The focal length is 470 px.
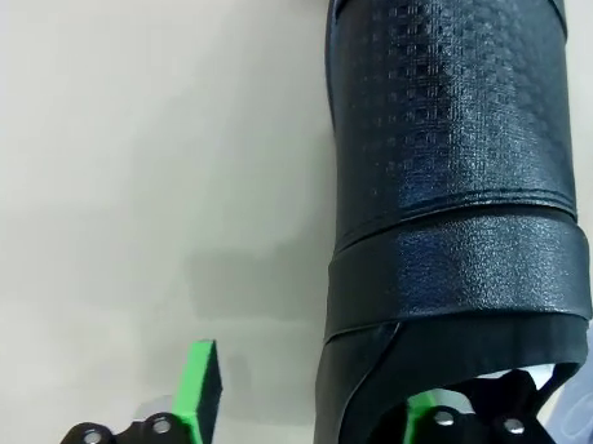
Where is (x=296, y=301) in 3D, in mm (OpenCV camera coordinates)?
(0, 34, 197)

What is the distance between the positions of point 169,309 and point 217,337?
2.5 centimetres

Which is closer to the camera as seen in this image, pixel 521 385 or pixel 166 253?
pixel 521 385

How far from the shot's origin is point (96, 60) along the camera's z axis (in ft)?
0.512

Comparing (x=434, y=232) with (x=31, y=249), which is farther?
(x=31, y=249)

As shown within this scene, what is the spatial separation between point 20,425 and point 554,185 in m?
0.277

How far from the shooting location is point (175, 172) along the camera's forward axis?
174 millimetres

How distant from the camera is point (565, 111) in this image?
0.125 metres

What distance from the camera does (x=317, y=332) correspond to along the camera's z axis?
0.204 m

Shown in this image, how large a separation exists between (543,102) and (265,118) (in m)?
0.097

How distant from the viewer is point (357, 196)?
128 mm

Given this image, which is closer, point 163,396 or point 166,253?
point 166,253

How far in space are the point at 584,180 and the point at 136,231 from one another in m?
0.198

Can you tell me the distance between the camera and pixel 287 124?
0.560ft

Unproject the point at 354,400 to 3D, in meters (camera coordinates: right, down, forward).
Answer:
(0.015, 0.045, 0.113)

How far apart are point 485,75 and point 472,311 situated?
60 millimetres

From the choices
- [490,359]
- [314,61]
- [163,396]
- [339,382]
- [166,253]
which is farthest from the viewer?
[163,396]

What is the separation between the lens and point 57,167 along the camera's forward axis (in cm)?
16.9

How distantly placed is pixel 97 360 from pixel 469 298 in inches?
6.98

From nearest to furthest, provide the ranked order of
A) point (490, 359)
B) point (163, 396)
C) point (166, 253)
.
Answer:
point (490, 359), point (166, 253), point (163, 396)

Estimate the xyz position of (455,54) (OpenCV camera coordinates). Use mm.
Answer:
(41, -44, 113)

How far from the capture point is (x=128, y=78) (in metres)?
0.160

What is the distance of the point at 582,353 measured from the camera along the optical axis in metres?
0.094
